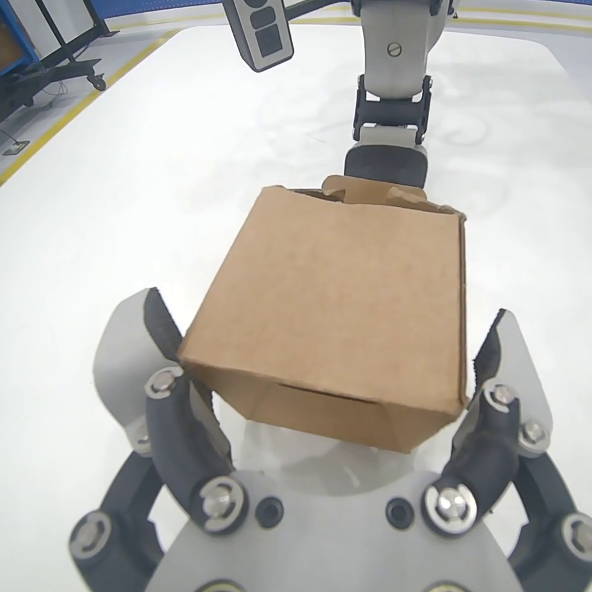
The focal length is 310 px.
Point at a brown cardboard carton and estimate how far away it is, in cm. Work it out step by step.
Pixel: (330, 321)
Edge pixels: (214, 280), (463, 332)
Apparent span = sqrt((463 - 214)^2 + (332 - 280)^2) = 254 px
Actual span ≈ 8.0 cm
Depth = focal length * actual span / apparent span = 310 * 8.0 / 254 = 9.8 cm
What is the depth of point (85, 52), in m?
2.282
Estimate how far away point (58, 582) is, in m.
0.113
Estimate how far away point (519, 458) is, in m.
0.079
